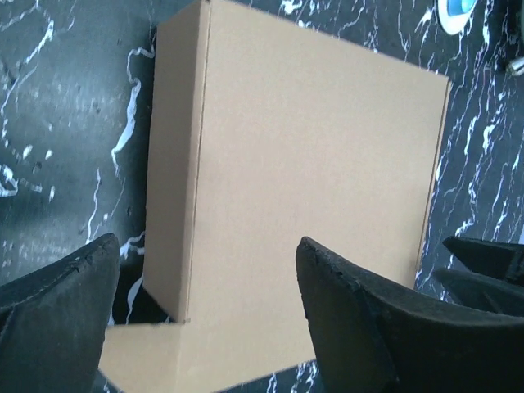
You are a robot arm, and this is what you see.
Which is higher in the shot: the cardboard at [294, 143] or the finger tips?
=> The cardboard at [294, 143].
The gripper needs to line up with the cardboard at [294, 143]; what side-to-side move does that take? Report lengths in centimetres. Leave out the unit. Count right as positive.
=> 5.5
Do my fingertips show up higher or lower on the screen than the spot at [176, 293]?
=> Higher.
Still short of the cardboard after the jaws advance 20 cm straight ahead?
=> No.
